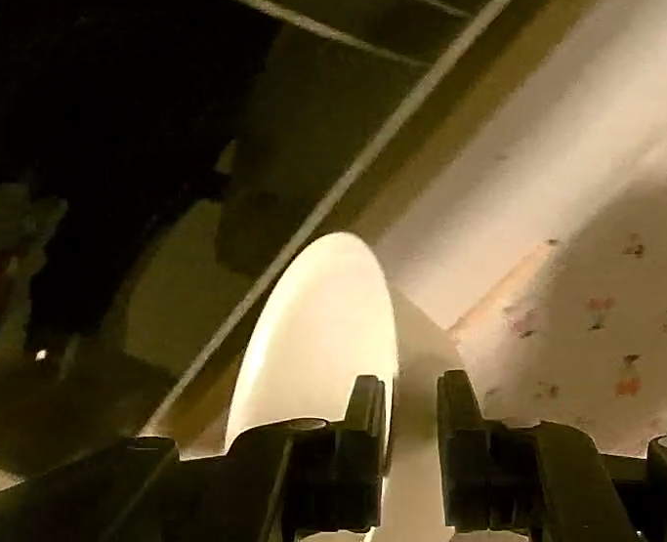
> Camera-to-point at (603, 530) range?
6.8 cm
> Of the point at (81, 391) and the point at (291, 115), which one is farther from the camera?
The point at (81, 391)
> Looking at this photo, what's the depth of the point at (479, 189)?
31.7 cm
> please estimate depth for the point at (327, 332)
19.1 cm
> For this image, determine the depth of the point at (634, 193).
29.0 cm
